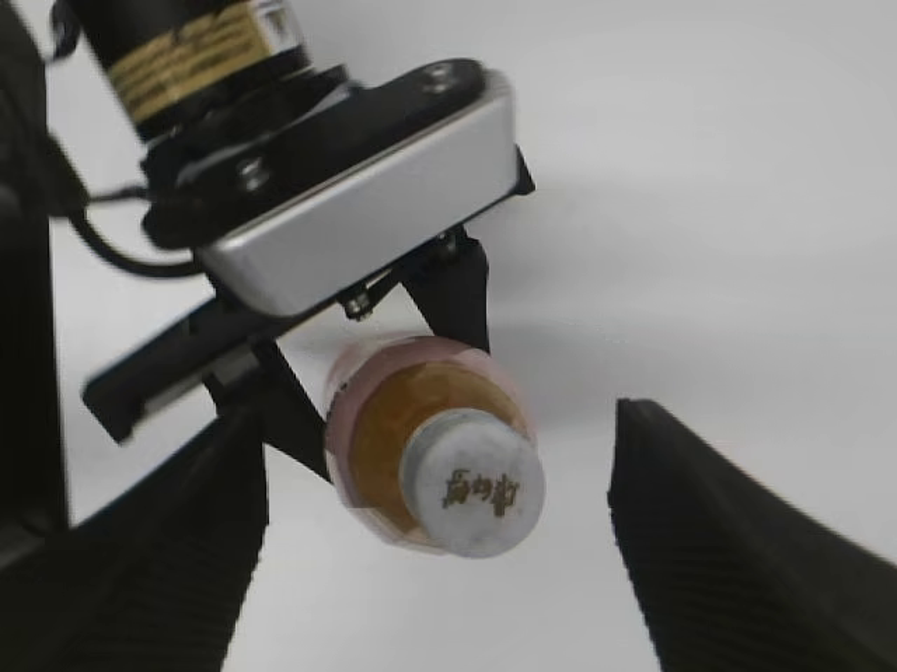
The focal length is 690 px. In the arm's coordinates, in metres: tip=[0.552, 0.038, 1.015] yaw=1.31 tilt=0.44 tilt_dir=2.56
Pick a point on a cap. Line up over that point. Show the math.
Cap: pixel (470, 489)
Going straight down, the gripper lands at: (418, 419)
Offset right in the picture ≈ 0.010 m
Offset up in the picture ≈ -0.014 m
Picture right, in the arm's axes = (cos(yaw), sin(yaw)) = (cos(1.31), sin(1.31)) = (0.258, 0.966)
Picture up, in the arm's axes = (-sin(yaw), cos(yaw)) = (-0.966, 0.258)
Move = offset right * picture right + offset up * picture up = 0.010 * (0.258, 0.966) + (-0.014) * (-0.966, 0.258) = (0.016, 0.006) m
Target = tip + move = (0.552, 0.038) + (0.016, 0.006) = (0.568, 0.044) m
Distance to move = sqrt(0.016^2 + 0.006^2) = 0.017 m
Lined up to begin with (within 0.02 m)? 0.017 < 0.02, so yes
